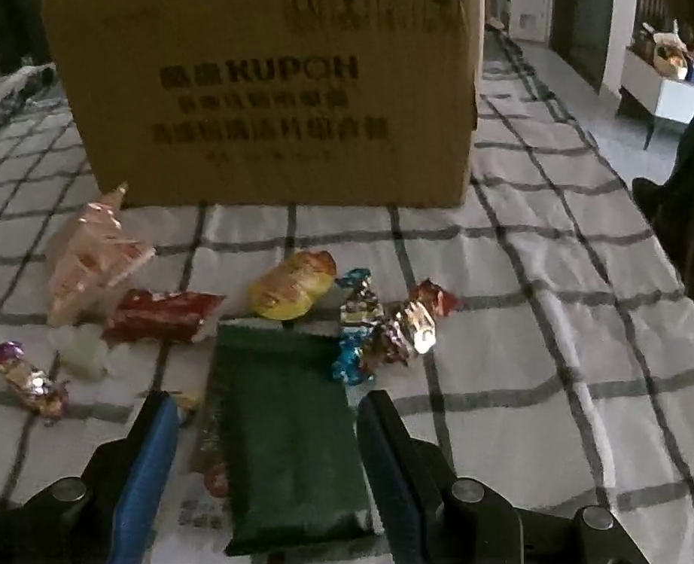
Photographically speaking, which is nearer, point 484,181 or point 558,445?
point 558,445

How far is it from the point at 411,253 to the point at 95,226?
0.166 meters

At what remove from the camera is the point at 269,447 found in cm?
14.6

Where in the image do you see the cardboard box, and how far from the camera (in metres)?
(269, 74), 0.211 metres

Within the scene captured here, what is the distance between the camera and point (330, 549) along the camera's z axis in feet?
0.455

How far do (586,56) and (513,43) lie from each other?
104.90 inches

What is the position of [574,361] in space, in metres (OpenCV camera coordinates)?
(0.099, 0.034, 0.181)

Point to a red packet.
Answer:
[165,317]

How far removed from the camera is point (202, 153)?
0.247 m

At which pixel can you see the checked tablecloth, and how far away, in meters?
[525, 330], 0.203 meters

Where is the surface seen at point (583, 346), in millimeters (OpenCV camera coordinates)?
(112, 30, 196)

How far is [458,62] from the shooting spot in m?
0.201

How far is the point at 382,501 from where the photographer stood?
9.4cm

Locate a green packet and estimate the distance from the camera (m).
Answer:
(291, 436), 0.152 m

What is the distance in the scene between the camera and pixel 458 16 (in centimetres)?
18.4

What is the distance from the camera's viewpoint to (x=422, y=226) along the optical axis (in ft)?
0.852

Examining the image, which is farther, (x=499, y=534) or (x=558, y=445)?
(x=558, y=445)

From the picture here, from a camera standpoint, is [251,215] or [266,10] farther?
[251,215]

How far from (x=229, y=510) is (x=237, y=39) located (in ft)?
0.660

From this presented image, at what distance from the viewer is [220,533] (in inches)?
5.15

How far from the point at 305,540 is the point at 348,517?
1.6cm
